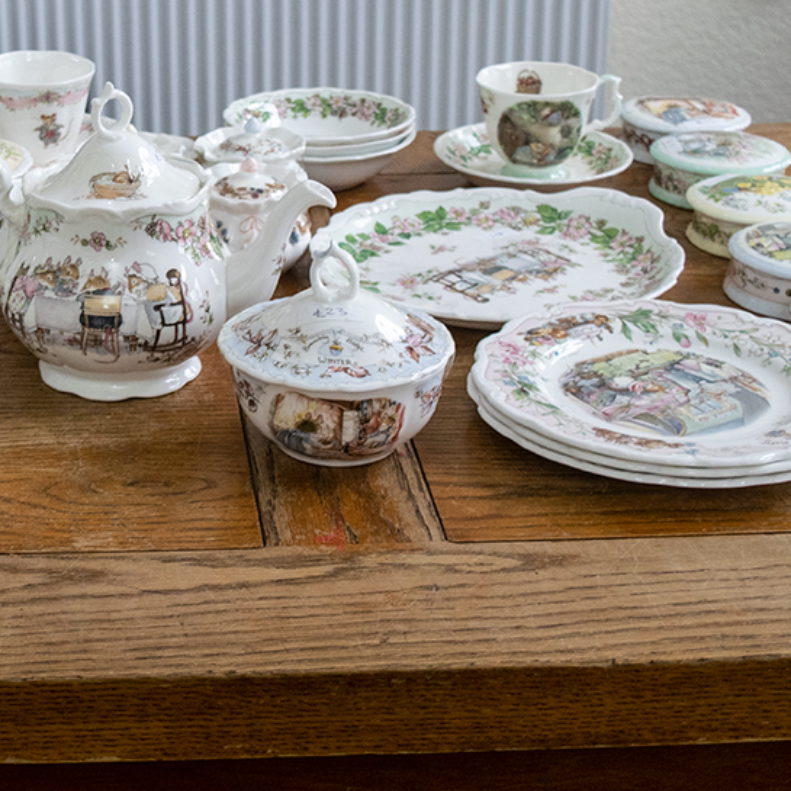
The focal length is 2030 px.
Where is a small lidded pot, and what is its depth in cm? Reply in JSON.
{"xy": [335, 366], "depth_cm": 103.4}
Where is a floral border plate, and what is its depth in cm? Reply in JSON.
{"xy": [672, 383], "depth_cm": 111.6}
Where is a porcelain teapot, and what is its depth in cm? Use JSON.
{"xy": [115, 260], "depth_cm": 110.0}
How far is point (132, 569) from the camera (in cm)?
98.3
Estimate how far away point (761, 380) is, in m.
1.115
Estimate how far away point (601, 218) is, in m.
1.406
